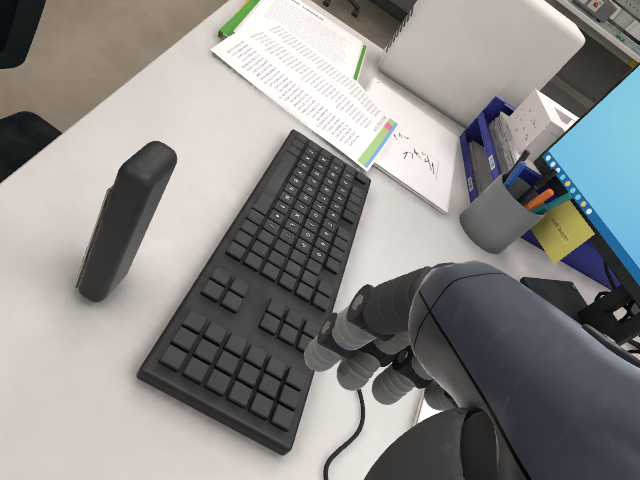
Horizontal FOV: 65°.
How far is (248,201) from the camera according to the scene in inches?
22.06

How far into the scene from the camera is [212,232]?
0.525 metres

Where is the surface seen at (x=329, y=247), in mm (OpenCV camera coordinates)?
(11, 9, 581)

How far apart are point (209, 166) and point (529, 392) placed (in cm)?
54.2

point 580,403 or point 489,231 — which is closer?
point 580,403

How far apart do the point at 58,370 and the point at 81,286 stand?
0.066m

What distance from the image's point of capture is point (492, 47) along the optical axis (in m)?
0.976

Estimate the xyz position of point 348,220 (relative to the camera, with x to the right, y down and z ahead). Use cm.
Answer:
(3.6, -2.4, 62.7)

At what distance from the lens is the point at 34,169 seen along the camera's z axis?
18.18 inches

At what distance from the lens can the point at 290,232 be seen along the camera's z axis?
1.815 feet

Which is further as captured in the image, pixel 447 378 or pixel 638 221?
pixel 638 221

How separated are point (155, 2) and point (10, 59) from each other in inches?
66.71

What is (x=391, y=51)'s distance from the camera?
40.11 inches

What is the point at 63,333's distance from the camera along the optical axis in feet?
1.251

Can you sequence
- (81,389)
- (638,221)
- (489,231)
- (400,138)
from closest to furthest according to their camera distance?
(81,389) → (638,221) → (489,231) → (400,138)

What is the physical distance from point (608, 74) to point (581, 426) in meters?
4.763

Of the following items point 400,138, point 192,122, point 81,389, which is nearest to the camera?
point 81,389

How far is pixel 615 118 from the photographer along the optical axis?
0.722 metres

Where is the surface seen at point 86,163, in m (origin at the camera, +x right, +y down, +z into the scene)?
(-0.231, -0.076, 0.498)

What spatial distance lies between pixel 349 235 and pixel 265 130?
0.675ft

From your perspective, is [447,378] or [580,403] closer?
[580,403]

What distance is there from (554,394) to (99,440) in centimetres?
34.7

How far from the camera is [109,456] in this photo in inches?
13.56
